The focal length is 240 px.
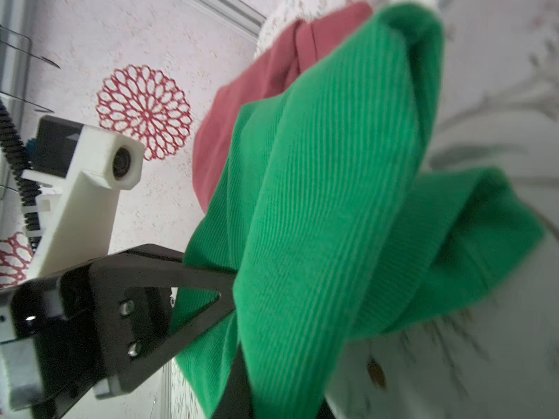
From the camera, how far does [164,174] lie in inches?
20.03

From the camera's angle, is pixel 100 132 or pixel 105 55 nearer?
pixel 100 132

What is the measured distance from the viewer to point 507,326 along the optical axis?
0.260ft

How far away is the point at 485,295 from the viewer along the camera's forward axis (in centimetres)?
8.4

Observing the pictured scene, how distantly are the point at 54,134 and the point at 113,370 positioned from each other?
0.11 m

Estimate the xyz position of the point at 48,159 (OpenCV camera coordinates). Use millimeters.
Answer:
(-119, -24, 117)

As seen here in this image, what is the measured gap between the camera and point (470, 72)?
10.4cm

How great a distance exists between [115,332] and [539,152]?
179mm

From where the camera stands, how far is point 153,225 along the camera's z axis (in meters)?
0.53

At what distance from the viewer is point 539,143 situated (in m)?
0.08

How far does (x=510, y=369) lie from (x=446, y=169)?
2.74 inches

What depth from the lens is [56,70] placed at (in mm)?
394

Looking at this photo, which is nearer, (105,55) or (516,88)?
(516,88)

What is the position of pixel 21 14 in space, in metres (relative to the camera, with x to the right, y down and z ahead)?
(-0.404, -0.286, 0.348)

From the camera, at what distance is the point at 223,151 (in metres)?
0.22

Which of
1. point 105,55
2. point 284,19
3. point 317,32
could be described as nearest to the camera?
point 317,32

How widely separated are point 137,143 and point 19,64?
43.9cm
